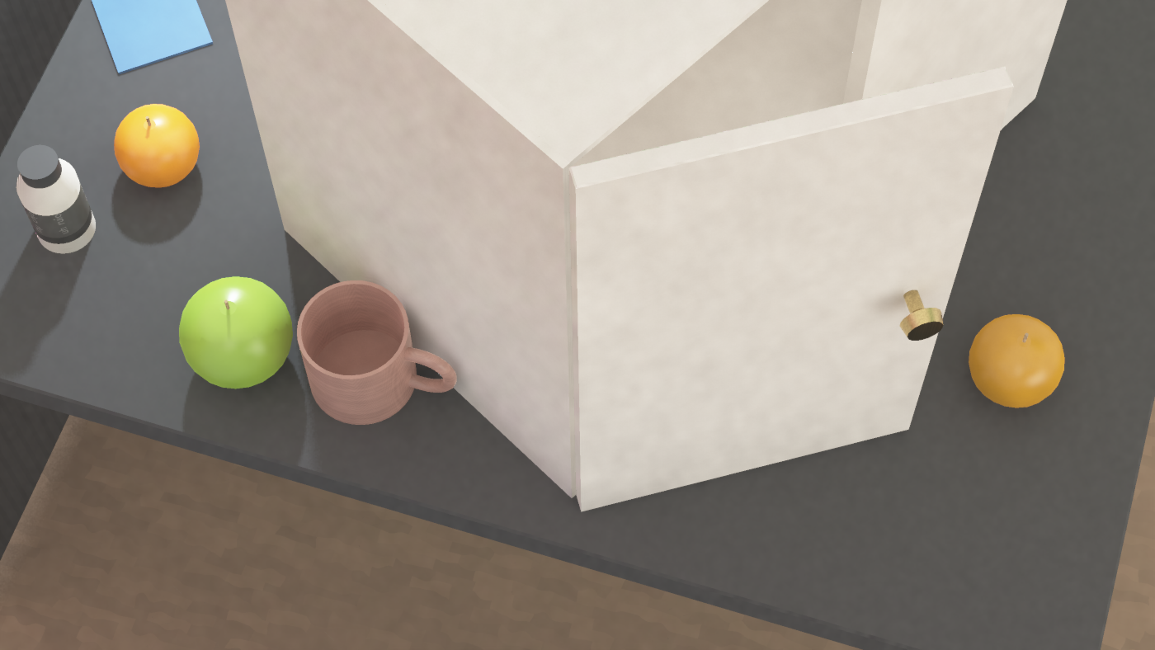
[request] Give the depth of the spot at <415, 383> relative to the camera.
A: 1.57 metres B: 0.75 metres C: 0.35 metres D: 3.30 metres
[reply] A
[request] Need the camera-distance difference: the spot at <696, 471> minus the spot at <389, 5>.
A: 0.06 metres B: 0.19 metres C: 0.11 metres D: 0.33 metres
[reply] D
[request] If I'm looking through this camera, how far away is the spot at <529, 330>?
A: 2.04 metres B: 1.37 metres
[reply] B
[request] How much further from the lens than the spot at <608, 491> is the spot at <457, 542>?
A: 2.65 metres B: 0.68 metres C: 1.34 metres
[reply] B
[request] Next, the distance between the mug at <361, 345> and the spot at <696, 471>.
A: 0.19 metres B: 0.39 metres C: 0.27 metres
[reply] C
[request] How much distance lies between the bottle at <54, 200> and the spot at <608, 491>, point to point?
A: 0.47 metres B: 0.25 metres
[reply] A
